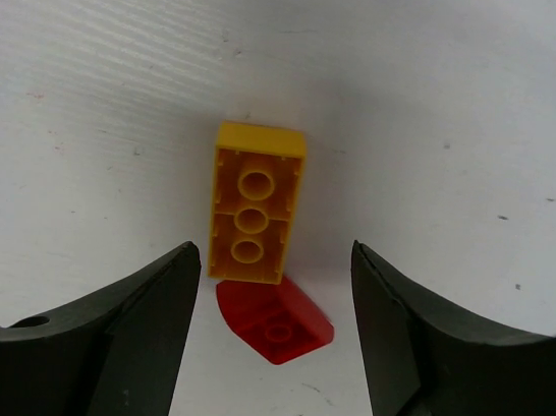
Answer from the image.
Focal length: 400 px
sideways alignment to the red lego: left: 0.2 cm
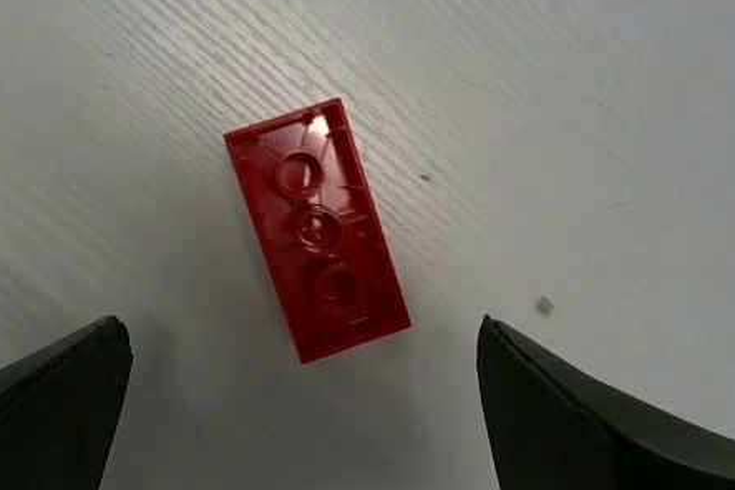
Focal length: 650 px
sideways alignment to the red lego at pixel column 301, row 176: left: 0.1 cm
